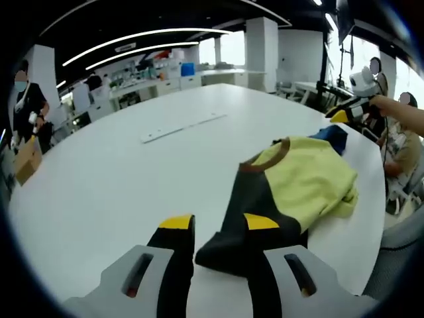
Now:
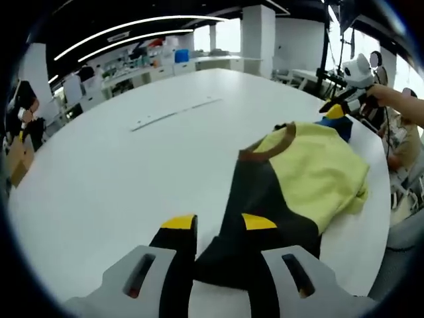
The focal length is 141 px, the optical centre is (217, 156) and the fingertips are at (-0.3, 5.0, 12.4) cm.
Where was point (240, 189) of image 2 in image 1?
[238, 196]
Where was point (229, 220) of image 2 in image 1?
[229, 219]
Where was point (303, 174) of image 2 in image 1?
[292, 182]
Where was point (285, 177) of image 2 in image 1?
[276, 186]
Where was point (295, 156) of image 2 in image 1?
[287, 167]
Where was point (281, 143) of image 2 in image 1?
[275, 156]
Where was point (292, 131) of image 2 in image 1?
[286, 145]
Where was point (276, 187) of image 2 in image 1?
[268, 194]
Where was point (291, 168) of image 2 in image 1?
[283, 178]
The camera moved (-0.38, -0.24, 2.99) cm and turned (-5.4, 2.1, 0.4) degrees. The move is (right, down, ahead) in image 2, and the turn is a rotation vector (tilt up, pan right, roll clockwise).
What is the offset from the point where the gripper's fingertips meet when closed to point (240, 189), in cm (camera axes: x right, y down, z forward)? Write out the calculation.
In image 1: (238, 196)
Lens distortion: small
With the camera's turn undone = (238, 196) rotated by (5.4, -2.1, -0.4) degrees = (233, 182)
Parallax in x = 233 - 240 = -7 px, too small to triangulate
Estimated depth ≈ 17.1 cm
Right of the camera ≈ 2.8 cm
Down from the camera ≈ 4.2 cm
Offset = (right, down, depth) - fingertips = (2.8, 4.2, 17.1) - (-0.3, 5.0, 12.4) = (3.1, -0.8, 4.7) cm
Would closing now pinch that exact spot? no
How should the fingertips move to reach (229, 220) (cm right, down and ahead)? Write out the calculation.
In image 1: (229, 219)
Lens distortion: too large to triangulate
Estimated depth ≈ 14.4 cm
Right of the camera ≈ 1.2 cm
Down from the camera ≈ 7.0 cm
Offset = (right, down, depth) - fingertips = (1.2, 7.0, 14.4) - (-0.3, 5.0, 12.4) = (1.5, 2.0, 2.0) cm
Would closing now pinch that exact spot? no
